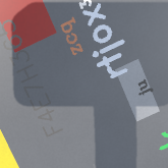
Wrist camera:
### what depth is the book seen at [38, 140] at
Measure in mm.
~176 mm

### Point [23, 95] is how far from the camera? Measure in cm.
~17.2 cm

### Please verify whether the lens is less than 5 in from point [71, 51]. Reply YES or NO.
NO

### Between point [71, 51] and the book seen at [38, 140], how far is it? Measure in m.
~0.035 m

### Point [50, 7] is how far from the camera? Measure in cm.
~16.9 cm

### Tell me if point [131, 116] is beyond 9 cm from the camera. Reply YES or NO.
YES

